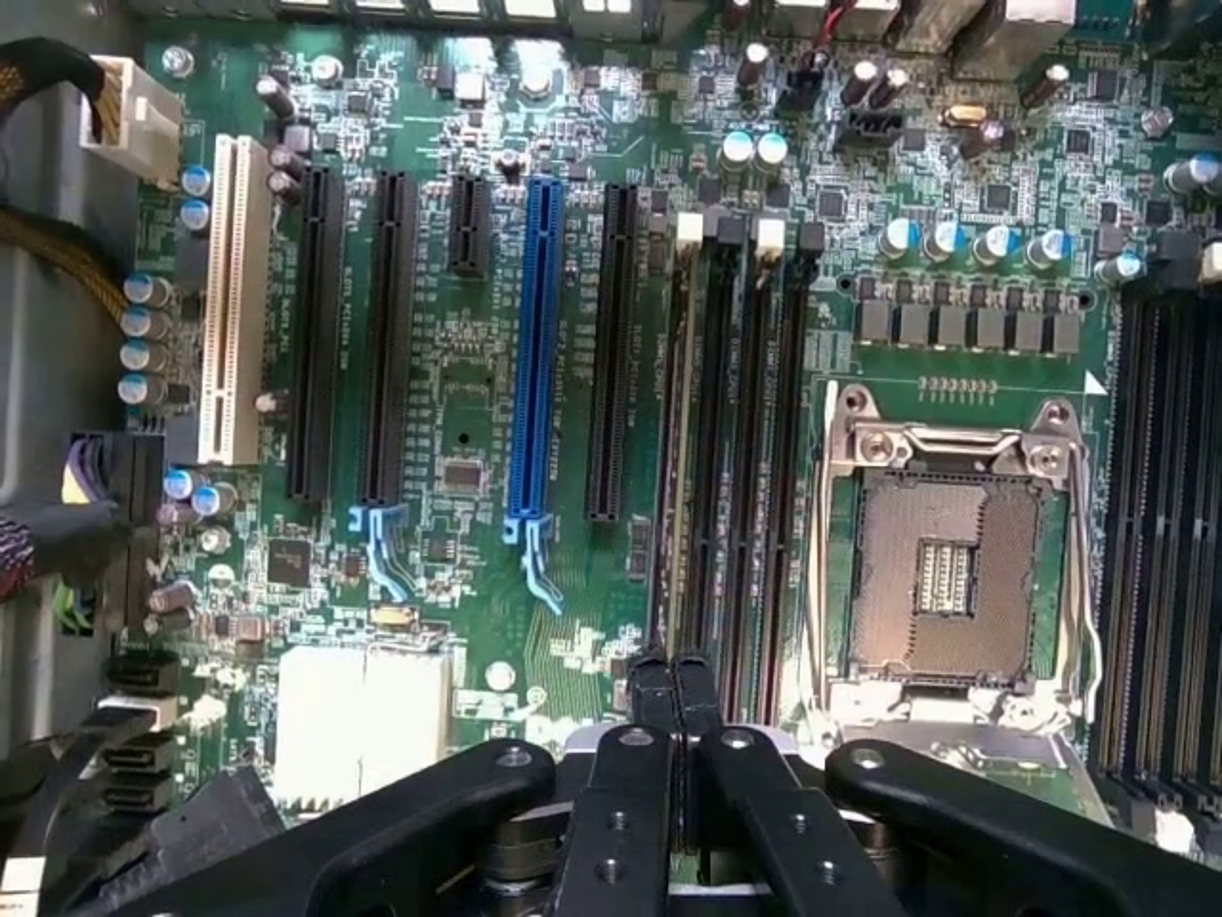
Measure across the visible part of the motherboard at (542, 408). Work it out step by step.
True span: about 27.3 cm
Edge pixels: (130, 408), (1112, 408)
Span in pixels = 1112 - 130 = 982 px
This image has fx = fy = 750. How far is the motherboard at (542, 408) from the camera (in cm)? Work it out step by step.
Distance from the camera = focal length * true span / span in pixels = 750 * 27.3 / 982 = 20.9 cm
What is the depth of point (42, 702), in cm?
20.1
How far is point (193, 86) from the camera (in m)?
0.207
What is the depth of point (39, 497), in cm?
18.9
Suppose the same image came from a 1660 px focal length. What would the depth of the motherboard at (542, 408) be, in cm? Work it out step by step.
Distance from the camera = focal length * true span / span in pixels = 1660 * 27.3 / 982 = 46.1 cm
